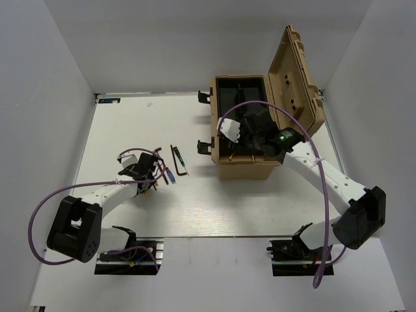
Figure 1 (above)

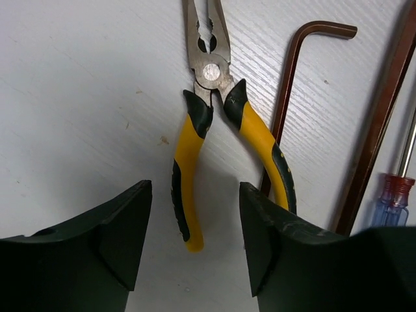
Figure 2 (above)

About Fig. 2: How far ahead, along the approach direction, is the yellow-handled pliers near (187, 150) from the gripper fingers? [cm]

1.5

